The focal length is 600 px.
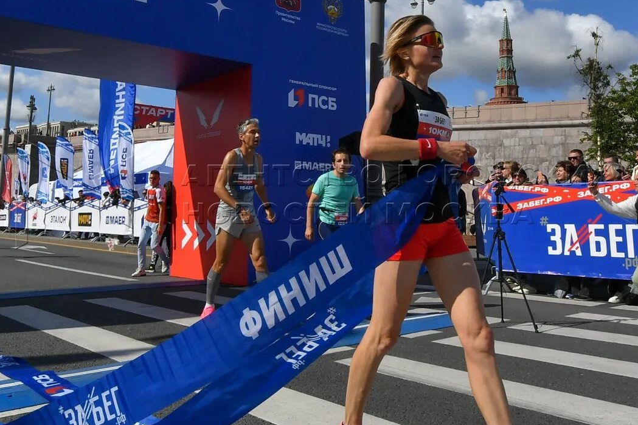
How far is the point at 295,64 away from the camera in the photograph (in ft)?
33.6

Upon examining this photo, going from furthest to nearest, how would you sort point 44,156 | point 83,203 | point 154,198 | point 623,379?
point 44,156
point 83,203
point 154,198
point 623,379

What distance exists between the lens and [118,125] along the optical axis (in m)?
16.6

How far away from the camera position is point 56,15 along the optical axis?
7614 millimetres

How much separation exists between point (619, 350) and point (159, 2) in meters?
7.24

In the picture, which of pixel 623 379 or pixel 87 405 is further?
pixel 623 379

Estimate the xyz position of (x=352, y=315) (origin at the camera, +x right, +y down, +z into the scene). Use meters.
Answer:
(0.15, 0.47, 2.81)

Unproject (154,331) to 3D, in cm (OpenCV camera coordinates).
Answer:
(-156, 112, 573)

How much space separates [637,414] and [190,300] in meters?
5.57

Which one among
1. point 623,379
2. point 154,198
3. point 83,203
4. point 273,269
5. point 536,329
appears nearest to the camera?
point 623,379

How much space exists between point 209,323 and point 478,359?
3.58 feet

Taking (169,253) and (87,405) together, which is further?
(169,253)

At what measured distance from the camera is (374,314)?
2.58 meters

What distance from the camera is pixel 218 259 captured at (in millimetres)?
6250

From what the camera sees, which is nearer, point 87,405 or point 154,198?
point 87,405

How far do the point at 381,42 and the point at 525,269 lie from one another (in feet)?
14.5

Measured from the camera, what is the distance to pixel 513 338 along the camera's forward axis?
5610 mm

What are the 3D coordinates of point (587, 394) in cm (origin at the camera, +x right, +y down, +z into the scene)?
(165, 112, 377)

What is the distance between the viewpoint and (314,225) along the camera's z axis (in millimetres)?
7901

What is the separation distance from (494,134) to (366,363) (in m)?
29.9

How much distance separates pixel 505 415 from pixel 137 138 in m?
47.1

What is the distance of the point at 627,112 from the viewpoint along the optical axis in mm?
22643

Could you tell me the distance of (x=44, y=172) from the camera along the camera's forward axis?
2952 cm
